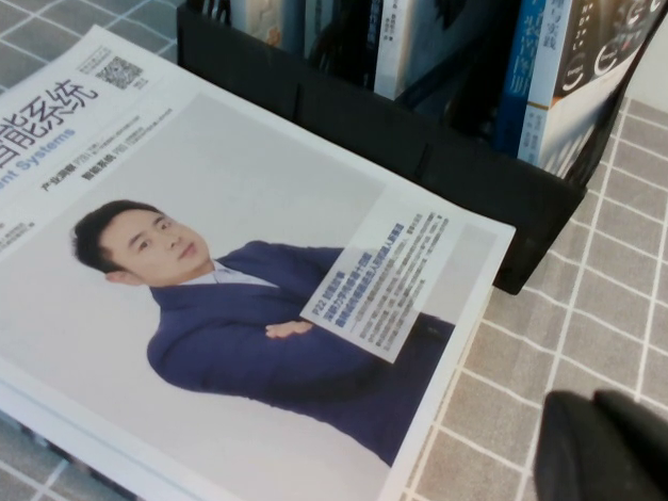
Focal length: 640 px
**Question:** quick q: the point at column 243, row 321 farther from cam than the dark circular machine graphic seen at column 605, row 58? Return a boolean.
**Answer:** false

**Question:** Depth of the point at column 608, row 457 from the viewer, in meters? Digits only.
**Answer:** 0.090

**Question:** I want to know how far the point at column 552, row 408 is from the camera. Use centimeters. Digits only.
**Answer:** 11.1

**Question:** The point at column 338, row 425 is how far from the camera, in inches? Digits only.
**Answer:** 11.1

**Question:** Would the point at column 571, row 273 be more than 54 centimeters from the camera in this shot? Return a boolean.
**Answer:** false

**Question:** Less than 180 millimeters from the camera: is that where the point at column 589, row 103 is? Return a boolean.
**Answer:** false

